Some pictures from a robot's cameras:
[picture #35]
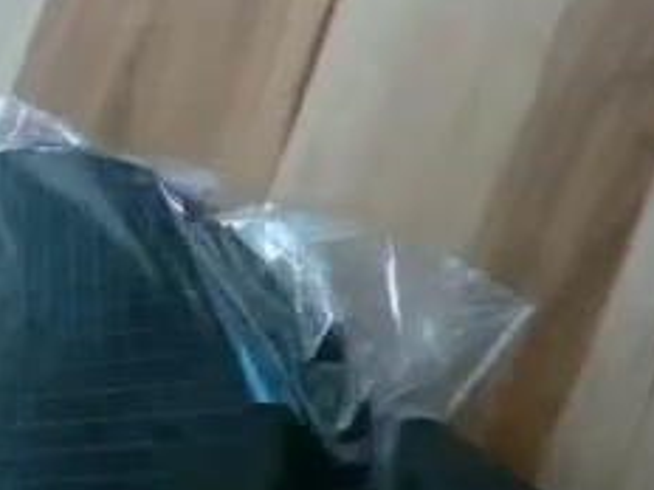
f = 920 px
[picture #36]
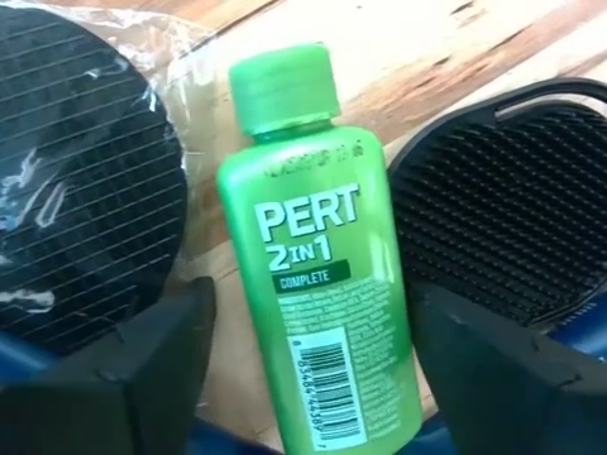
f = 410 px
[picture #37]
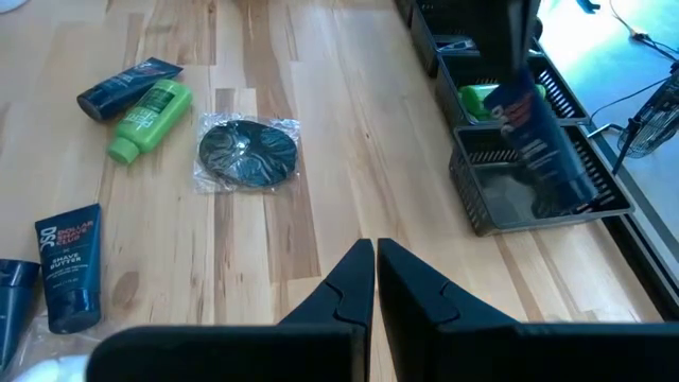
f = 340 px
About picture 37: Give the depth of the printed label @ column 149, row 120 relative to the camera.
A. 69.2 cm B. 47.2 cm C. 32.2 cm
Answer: C. 32.2 cm
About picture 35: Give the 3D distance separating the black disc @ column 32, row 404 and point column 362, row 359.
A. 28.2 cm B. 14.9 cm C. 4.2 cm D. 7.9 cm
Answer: C. 4.2 cm
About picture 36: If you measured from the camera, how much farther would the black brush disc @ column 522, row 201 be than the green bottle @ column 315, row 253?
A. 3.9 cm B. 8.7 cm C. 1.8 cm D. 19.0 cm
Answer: A. 3.9 cm
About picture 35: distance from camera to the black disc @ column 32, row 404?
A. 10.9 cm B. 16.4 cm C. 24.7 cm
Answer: A. 10.9 cm
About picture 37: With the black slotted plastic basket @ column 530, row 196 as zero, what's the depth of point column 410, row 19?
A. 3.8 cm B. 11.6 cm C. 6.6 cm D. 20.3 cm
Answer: B. 11.6 cm
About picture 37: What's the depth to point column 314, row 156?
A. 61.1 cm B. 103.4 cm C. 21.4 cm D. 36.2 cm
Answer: D. 36.2 cm
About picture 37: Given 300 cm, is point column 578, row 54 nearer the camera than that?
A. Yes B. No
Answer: A. Yes
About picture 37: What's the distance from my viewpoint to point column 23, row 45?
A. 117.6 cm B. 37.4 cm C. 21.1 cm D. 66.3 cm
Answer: B. 37.4 cm
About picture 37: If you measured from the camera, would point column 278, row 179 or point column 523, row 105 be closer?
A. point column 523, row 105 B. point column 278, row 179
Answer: A. point column 523, row 105
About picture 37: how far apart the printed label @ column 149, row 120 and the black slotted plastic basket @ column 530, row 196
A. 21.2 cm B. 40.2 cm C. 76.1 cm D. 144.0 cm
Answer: B. 40.2 cm
